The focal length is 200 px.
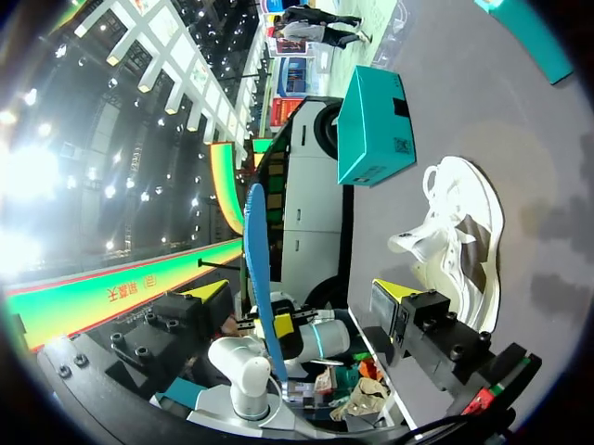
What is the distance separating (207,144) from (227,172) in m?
1.48

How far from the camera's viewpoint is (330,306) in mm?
2645

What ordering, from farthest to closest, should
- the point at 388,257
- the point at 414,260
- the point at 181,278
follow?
the point at 181,278 > the point at 388,257 > the point at 414,260

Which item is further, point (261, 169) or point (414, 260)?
point (261, 169)

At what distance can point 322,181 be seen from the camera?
2.72m

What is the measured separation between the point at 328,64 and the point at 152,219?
686.5cm

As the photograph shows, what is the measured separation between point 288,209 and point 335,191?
70.6 centimetres

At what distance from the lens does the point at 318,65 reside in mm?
4860

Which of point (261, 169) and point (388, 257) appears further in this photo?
point (261, 169)

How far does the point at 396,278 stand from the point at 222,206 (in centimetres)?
670.5

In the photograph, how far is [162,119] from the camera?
4.40m

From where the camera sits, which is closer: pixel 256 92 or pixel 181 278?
pixel 181 278

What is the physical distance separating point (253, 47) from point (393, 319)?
32.832 feet

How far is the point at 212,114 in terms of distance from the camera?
633.0cm

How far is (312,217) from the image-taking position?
269.3cm

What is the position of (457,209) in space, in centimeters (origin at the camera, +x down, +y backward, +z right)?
(-0.4, -20.3, 20.9)

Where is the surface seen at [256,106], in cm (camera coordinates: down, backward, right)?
(-425.5, -686.7, -176.5)

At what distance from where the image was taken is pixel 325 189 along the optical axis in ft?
8.93

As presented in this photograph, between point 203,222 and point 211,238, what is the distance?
2.199 ft

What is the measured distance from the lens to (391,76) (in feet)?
1.41

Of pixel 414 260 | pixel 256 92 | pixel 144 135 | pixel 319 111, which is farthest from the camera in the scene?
pixel 256 92

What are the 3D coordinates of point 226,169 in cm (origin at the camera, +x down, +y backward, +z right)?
(-154.5, -645.0, -259.6)

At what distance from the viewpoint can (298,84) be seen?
6172 millimetres
